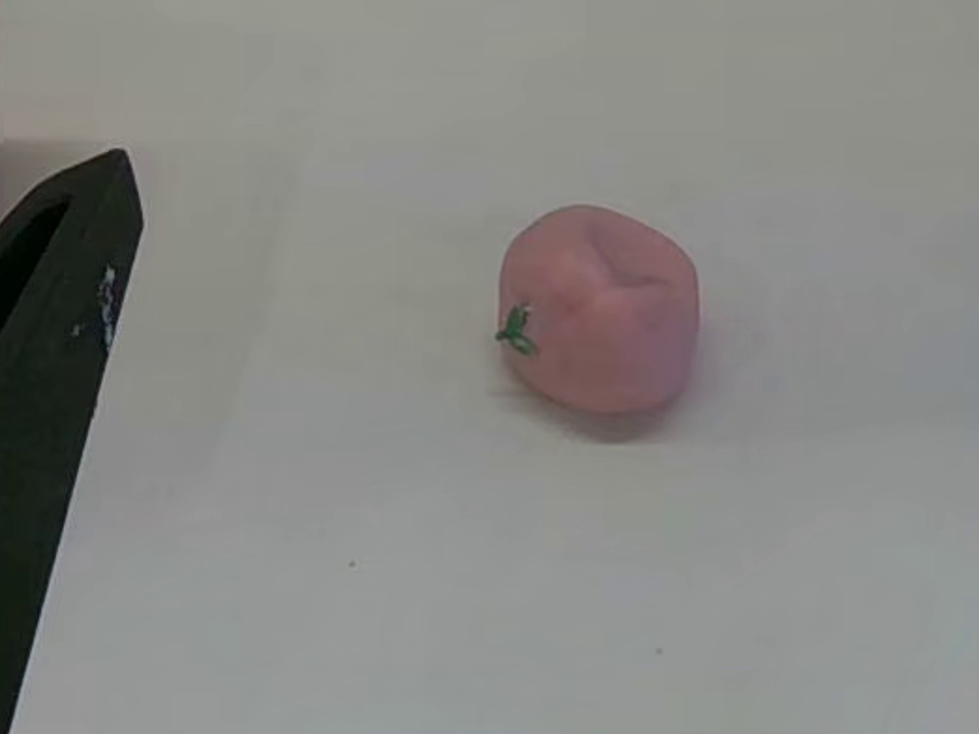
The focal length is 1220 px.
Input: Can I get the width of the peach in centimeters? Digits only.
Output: 5.4
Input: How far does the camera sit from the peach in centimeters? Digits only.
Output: 30.7
